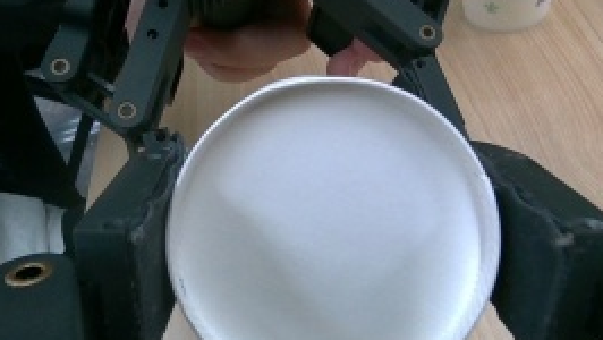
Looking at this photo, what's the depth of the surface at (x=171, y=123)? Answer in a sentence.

In this image, the depth of the surface at (x=171, y=123) is roughly 352 mm.

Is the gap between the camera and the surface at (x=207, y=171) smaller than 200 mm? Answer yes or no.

Yes.

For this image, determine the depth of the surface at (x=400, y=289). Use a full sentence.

The distance from the camera to the surface at (x=400, y=289) comes out to 80 mm.

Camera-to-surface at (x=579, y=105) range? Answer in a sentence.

In this image, the depth of the surface at (x=579, y=105) is roughly 275 mm.

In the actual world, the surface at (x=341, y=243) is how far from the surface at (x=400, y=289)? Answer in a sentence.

Measured point to point, the surface at (x=341, y=243) and the surface at (x=400, y=289) are 12 mm apart.

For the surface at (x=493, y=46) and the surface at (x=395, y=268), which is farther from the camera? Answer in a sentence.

Between the surface at (x=493, y=46) and the surface at (x=395, y=268), the one lying at greater depth is the surface at (x=493, y=46).

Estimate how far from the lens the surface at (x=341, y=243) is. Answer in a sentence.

Seen from the camera, the surface at (x=341, y=243) lies at a depth of 81 mm.

